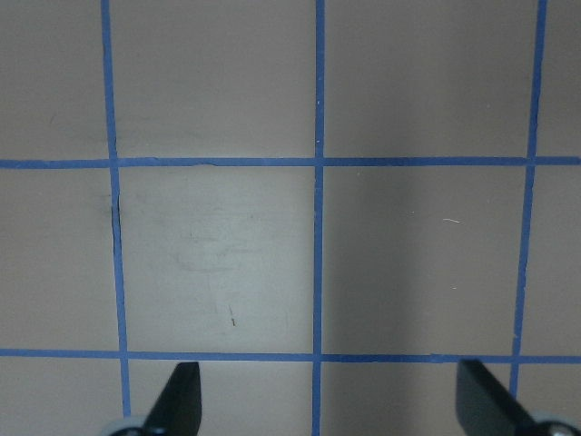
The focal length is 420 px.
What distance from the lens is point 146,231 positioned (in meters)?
0.50

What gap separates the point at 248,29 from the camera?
46.8cm

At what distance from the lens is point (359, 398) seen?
0.52 meters

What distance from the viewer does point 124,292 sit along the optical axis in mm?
512

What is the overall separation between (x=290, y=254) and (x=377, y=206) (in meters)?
0.12

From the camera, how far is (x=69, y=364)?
20.74 inches

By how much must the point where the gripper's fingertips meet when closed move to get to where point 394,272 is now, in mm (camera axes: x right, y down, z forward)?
(107, 8, 339)

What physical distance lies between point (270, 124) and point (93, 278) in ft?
0.94

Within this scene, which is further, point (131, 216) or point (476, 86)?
point (131, 216)

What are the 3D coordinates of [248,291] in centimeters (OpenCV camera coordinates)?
(-5.6, 8.9, 50.8)

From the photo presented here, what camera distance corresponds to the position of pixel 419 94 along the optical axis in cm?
47.2

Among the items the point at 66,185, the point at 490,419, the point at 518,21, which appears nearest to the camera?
the point at 490,419

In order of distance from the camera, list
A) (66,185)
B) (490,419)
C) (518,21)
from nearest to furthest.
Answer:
(490,419) → (518,21) → (66,185)

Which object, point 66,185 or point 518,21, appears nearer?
point 518,21

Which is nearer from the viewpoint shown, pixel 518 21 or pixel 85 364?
pixel 518 21

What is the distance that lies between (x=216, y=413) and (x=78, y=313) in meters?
0.21

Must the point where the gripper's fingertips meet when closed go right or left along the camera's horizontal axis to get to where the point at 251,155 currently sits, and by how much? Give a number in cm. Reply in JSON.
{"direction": "left", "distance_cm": 6.1}

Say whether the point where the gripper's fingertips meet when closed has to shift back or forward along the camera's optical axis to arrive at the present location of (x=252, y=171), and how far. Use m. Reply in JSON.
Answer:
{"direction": "forward", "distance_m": 0.329}

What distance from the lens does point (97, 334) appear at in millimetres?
520

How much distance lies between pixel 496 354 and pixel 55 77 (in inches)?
24.18

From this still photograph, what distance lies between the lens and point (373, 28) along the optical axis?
0.46 m

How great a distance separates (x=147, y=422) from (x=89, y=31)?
48.9 cm

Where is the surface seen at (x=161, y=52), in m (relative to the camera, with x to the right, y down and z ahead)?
(-0.151, -0.186, 0.474)

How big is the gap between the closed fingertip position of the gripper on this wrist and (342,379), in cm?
38.8

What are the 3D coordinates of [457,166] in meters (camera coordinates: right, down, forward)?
(0.186, -0.058, 0.481)

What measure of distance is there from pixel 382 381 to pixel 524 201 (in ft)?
0.90

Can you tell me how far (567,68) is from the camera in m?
0.46
